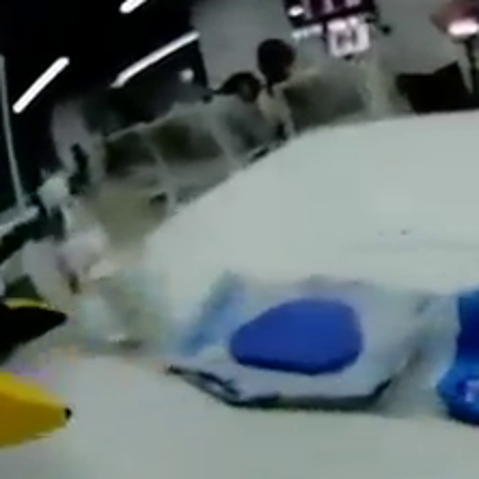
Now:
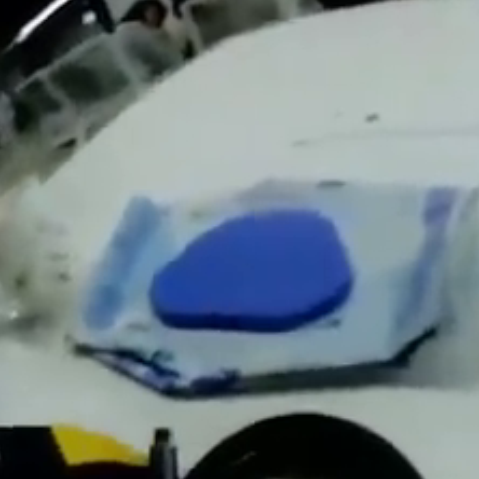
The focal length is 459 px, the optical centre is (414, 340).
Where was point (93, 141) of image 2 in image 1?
[188, 208]
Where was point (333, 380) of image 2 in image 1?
[339, 406]
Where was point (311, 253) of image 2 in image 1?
[335, 329]
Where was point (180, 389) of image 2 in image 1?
[240, 401]
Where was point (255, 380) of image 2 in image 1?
[289, 400]
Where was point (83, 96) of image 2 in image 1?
[175, 156]
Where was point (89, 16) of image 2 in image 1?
[187, 73]
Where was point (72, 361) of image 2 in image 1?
[165, 376]
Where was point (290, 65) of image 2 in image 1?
[358, 172]
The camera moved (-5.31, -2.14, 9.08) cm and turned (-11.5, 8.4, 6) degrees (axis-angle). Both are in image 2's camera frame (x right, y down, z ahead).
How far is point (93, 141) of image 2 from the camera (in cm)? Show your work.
Match in image 1: (188, 208)
Lens distortion: too large to triangulate
Estimated depth ≈ 50.4 cm
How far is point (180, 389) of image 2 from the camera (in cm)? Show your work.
Match in image 1: (240, 401)
Lens distortion: too large to triangulate
Estimated depth ≈ 17.4 cm
